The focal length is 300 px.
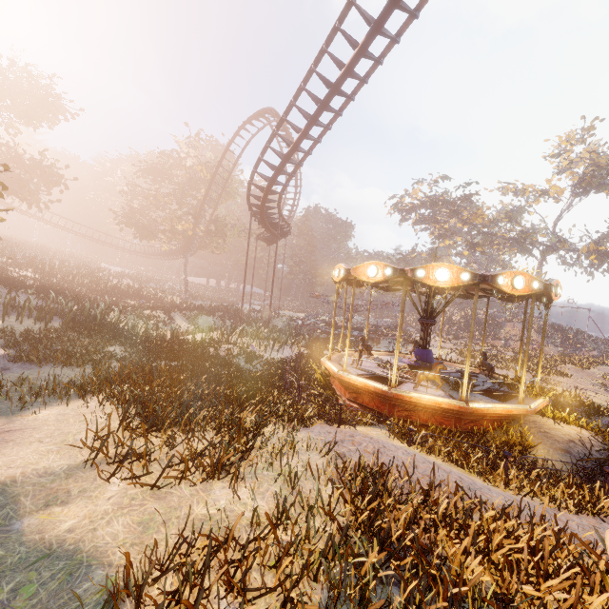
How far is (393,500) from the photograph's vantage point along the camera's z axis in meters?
3.94

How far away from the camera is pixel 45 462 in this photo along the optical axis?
407cm

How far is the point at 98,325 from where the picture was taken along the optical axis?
13.7m

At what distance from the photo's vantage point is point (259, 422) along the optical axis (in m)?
5.93

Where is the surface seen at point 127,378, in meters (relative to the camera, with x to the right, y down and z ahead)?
(-4.51, 1.88, 7.78)

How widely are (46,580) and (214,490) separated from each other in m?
1.70

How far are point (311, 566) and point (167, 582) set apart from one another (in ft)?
4.13

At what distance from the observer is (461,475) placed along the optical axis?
5824 millimetres

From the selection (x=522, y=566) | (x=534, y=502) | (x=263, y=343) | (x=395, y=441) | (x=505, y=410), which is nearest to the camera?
(x=522, y=566)

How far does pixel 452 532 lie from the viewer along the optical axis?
3473 mm

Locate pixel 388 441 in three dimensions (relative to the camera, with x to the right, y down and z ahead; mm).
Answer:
(2037, 3304, 7367)

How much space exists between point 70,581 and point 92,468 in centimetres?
174

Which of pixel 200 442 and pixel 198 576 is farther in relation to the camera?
pixel 200 442

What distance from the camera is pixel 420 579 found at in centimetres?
278

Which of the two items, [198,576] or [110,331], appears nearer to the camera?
[198,576]

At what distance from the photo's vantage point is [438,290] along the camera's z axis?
1388 cm

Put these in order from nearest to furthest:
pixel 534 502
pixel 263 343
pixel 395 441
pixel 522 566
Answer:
pixel 522 566 → pixel 534 502 → pixel 395 441 → pixel 263 343

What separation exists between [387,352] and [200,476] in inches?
521

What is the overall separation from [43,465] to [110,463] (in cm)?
83

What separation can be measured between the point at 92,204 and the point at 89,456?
249 ft

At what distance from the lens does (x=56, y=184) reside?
2472cm

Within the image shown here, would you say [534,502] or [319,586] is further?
[534,502]

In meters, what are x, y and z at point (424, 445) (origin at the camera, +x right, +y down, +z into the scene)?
(2.89, 3.39, 7.30)
